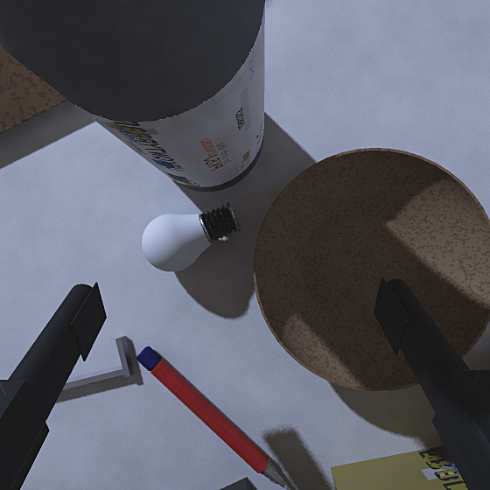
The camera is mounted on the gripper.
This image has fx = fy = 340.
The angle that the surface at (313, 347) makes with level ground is 45 degrees.
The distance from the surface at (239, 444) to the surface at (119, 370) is 7.6cm.
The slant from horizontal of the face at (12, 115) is 31 degrees.
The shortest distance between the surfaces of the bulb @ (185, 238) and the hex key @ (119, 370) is 4.6cm.
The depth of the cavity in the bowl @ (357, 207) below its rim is 2.5cm.
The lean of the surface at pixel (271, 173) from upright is 90 degrees.
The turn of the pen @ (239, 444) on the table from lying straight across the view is 42 degrees.
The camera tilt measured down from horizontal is 87 degrees.
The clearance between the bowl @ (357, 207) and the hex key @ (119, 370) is 8.3cm.
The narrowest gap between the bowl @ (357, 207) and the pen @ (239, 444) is 5.8cm.
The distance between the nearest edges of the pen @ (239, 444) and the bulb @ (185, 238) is 4.5cm.
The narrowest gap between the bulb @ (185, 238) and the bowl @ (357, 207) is 1.2cm.
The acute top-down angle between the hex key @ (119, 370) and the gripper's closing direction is 14 degrees.
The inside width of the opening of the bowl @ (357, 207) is 11.1cm.
